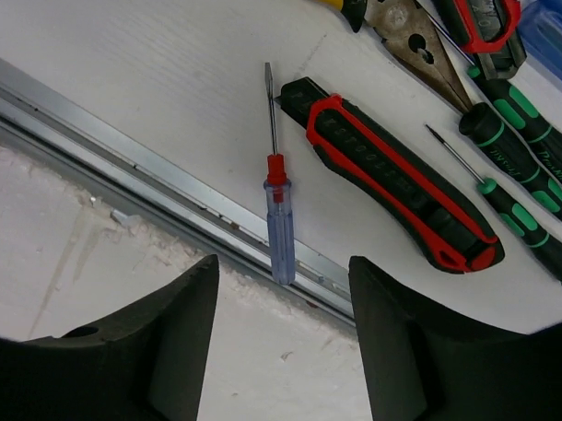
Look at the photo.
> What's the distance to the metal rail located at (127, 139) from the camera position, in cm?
roughly 19.9 centimetres
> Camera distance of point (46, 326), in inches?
roughly 10.0 inches
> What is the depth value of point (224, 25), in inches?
roughly 6.8 inches
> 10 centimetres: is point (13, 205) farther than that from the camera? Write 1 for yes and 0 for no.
1
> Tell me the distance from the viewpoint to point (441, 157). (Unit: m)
roughly 0.196 metres
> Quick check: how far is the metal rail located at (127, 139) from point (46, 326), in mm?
roughly 155 millimetres
